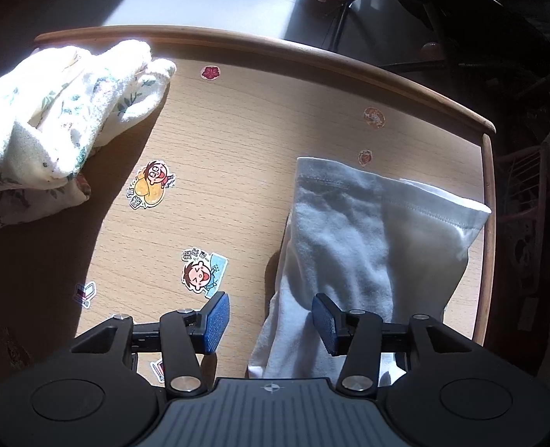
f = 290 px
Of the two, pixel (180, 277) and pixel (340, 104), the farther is pixel (340, 104).
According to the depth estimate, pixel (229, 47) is 0.20 metres from the camera.
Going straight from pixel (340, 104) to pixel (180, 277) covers 0.17 metres.
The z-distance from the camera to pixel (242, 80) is 0.20 metres.
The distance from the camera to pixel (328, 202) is 0.16 metres.
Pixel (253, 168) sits 0.19 metres from the camera.
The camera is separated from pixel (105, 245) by 0.16 metres.
